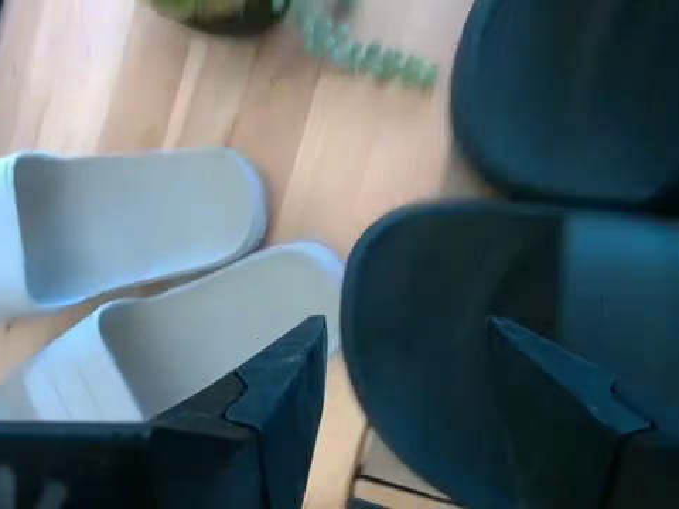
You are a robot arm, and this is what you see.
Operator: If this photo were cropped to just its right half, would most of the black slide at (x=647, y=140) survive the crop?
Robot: Yes
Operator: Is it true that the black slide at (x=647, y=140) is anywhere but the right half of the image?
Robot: No
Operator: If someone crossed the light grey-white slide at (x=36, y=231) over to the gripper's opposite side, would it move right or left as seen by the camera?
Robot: Right
